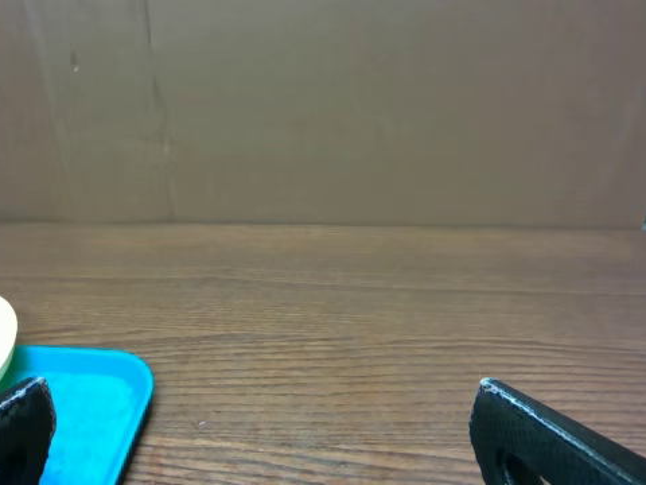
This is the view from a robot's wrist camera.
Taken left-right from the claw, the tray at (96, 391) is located 130 millimetres to the left.
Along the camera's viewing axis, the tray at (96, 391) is 342 millimetres out.
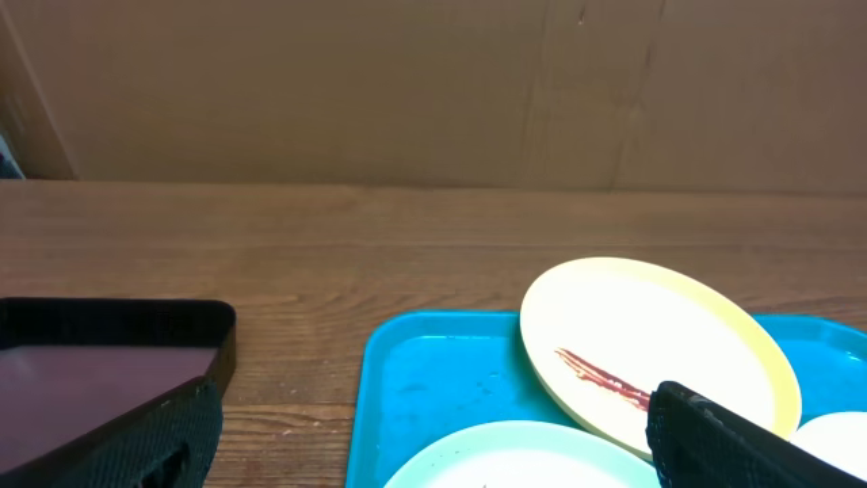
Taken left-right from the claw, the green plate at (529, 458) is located 56 millimetres to the right.
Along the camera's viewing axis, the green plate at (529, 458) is 256 millimetres out.
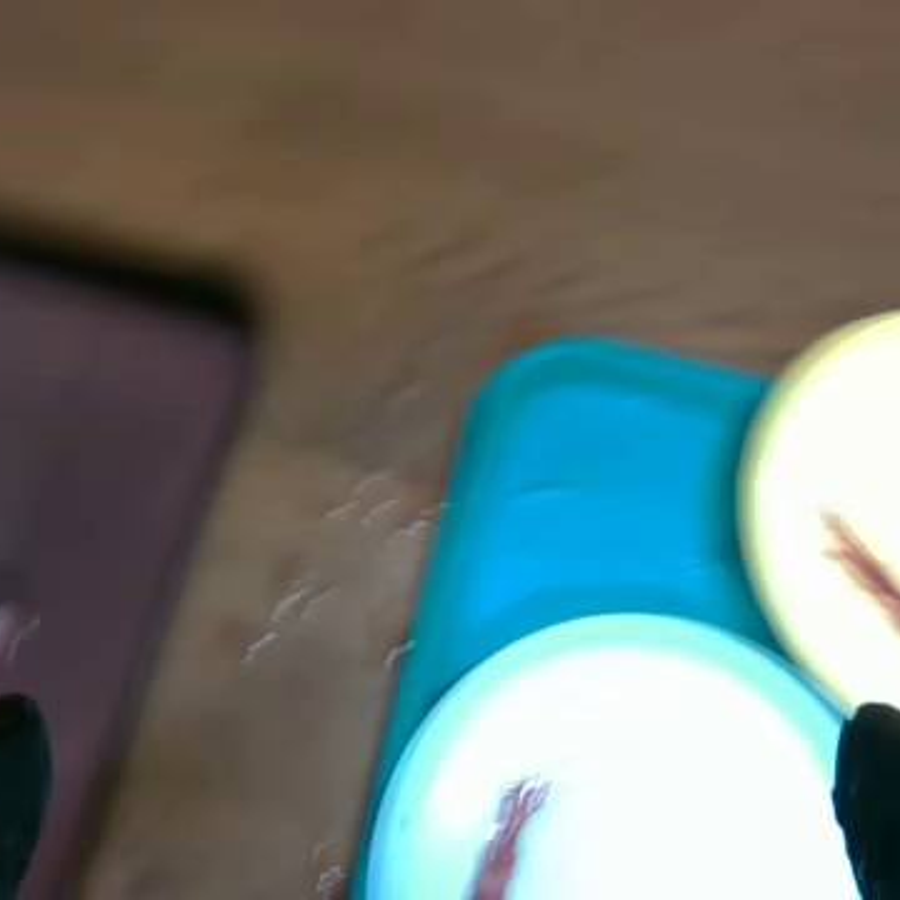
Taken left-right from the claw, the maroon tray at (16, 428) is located 176 millimetres to the left.
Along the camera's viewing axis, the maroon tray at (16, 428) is 333 millimetres out.
